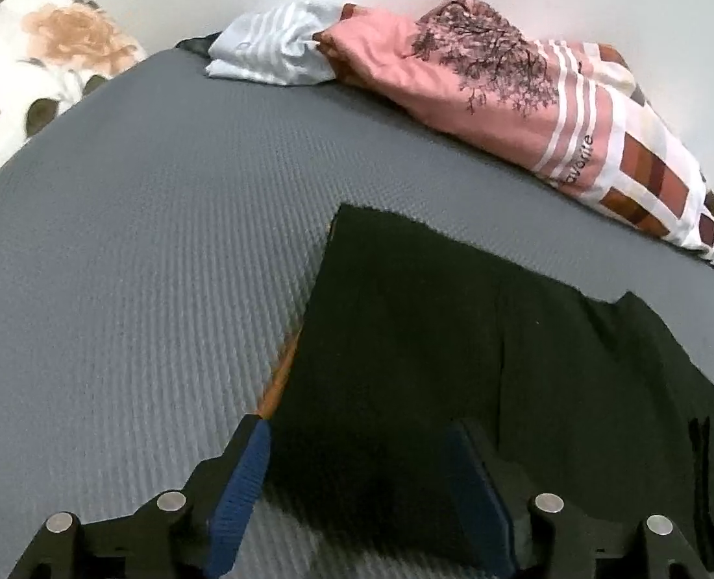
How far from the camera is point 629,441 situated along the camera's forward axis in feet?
0.678

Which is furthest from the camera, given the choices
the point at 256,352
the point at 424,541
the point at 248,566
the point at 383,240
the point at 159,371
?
the point at 383,240

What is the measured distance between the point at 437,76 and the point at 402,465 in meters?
0.367

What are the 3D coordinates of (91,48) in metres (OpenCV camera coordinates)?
(-0.312, -0.295, 0.331)

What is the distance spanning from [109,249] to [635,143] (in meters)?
0.524

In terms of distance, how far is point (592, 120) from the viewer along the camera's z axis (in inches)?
14.01

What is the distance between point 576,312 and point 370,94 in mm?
339

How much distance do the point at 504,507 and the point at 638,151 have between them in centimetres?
47.7

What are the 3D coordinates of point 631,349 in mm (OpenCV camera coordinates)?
(211, 42, 251)

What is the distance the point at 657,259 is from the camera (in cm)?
41.5

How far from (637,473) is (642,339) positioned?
111 millimetres

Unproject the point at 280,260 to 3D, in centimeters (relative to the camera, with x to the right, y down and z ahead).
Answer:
(-4.6, -1.7, 23.5)

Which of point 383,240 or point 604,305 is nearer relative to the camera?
point 383,240

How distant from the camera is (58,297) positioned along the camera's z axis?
175 millimetres

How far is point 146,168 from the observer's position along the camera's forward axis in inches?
10.12

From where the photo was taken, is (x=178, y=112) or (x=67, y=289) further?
(x=178, y=112)

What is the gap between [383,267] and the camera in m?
0.210

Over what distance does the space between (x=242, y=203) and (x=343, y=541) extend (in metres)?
0.212

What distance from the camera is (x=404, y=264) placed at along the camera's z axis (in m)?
0.216

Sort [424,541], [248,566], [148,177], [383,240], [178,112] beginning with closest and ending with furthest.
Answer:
[248,566]
[424,541]
[383,240]
[148,177]
[178,112]

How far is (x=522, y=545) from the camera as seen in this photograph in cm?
6.2

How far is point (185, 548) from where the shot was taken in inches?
2.40

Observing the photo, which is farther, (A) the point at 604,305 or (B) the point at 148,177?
(A) the point at 604,305
